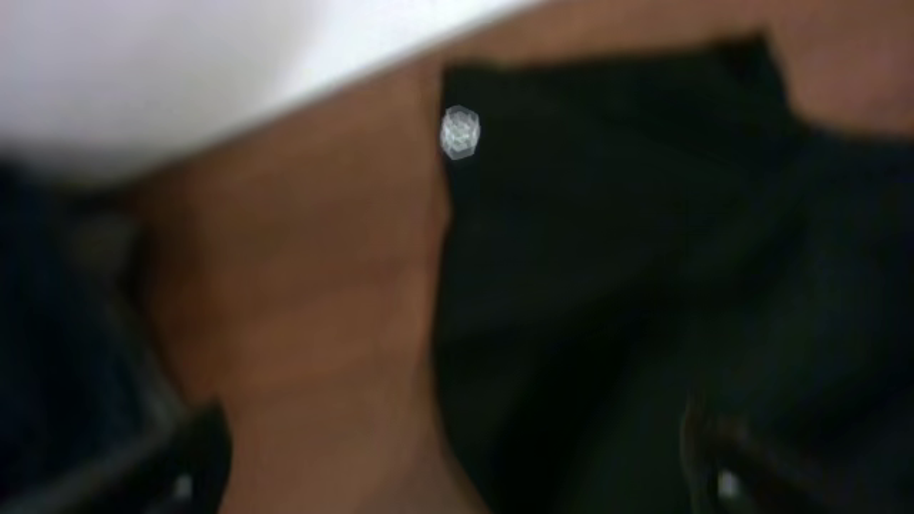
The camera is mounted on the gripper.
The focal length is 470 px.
To reach the black T-shirt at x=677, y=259, the hand has to go right.
